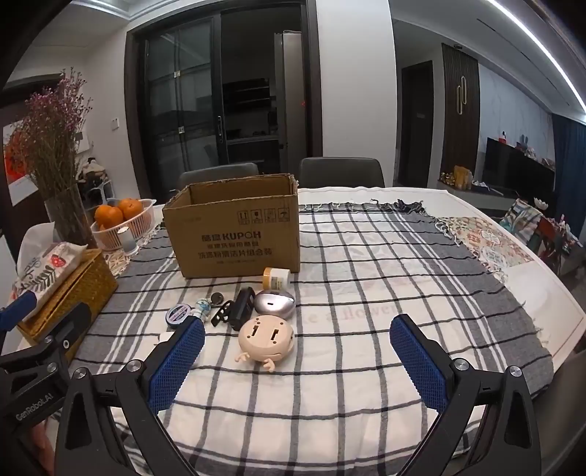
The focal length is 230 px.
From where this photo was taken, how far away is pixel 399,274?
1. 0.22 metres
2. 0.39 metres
2
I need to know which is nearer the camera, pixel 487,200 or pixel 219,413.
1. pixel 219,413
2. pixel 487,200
1
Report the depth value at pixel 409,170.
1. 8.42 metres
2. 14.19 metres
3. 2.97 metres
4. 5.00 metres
3
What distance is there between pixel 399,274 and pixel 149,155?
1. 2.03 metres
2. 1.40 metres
1
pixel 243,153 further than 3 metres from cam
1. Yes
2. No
2
